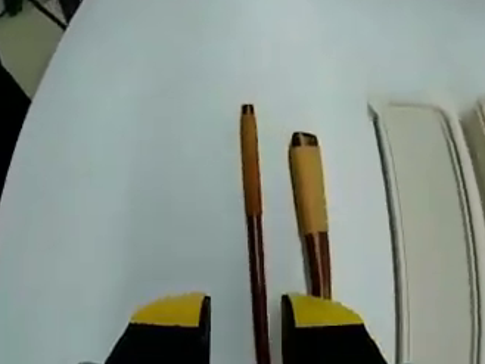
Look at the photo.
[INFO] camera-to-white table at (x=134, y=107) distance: 177 mm
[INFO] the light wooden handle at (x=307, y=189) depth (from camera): 153 mm
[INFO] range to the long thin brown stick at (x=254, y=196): 154 mm
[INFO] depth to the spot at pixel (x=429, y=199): 155 mm
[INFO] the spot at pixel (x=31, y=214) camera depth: 152 mm
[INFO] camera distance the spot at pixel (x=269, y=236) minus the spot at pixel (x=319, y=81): -35 mm
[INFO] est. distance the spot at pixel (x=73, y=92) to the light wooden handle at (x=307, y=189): 163 mm
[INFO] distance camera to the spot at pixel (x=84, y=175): 161 mm
